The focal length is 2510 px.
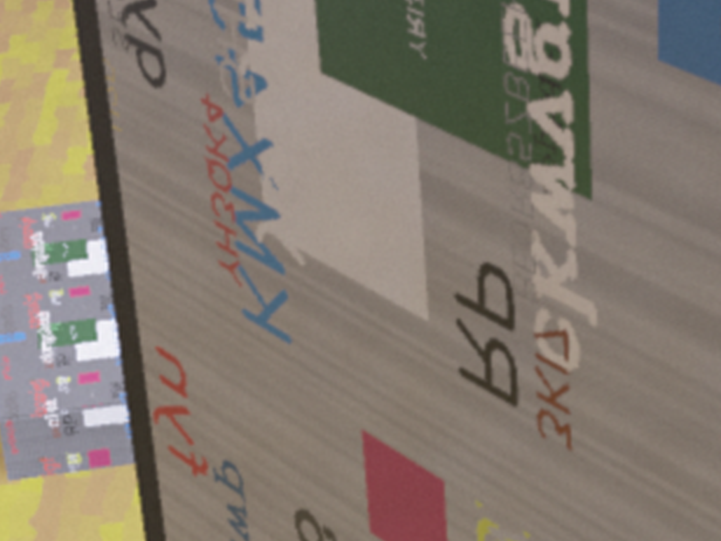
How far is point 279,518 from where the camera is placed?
415 millimetres

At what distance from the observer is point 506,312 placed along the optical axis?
0.340 metres

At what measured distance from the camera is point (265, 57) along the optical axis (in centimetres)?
36.9

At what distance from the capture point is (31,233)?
3.292ft

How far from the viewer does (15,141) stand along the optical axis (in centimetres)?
114.4

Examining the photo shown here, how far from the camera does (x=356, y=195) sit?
36.1 centimetres

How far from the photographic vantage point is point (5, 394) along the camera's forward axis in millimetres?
891
